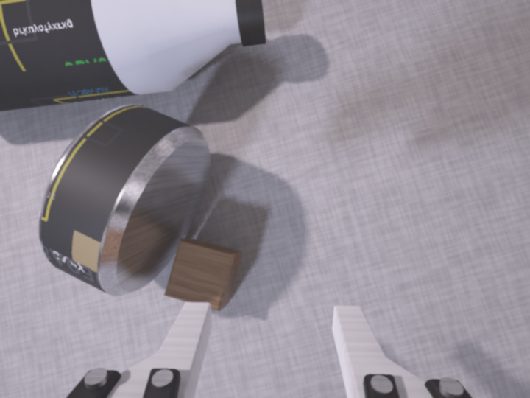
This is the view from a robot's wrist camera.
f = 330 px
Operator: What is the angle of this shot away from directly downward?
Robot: About 9°.
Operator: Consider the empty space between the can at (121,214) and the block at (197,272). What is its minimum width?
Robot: About 0.4 cm.
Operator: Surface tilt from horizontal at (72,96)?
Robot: About 86°.
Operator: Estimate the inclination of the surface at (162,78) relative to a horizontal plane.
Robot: About 85°.
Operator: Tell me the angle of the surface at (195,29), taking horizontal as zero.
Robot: About 52°.
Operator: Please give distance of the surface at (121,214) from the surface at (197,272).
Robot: About 6.0 cm.
